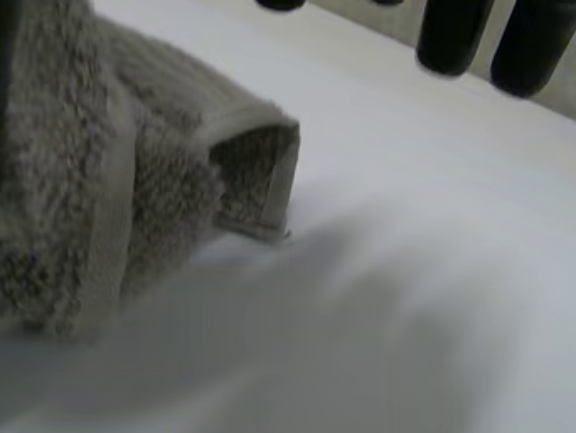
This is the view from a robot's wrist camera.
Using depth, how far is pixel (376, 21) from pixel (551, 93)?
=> ~16.4 centimeters
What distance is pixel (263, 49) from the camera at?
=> ~46.4 centimeters
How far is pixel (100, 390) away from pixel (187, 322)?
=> ~4.0 centimeters
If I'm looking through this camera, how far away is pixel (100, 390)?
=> ~19.8 centimeters
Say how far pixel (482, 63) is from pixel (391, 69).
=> ~9.9 centimeters
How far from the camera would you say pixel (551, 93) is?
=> ~53.3 centimeters
